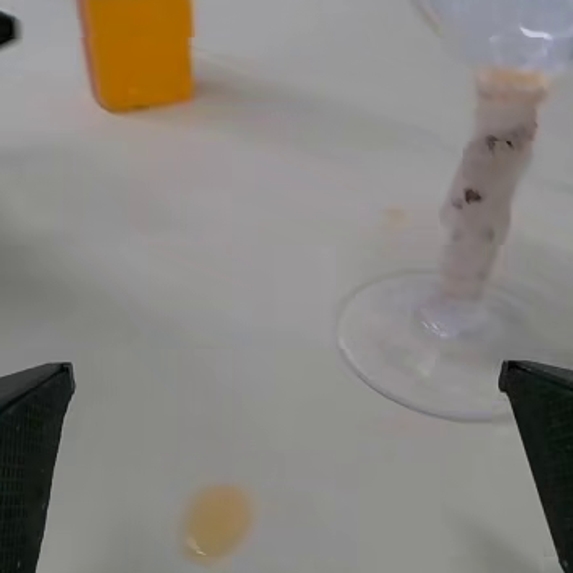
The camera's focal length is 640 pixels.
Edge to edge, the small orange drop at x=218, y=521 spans 0.6 in.
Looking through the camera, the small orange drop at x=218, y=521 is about 6.3 in away.
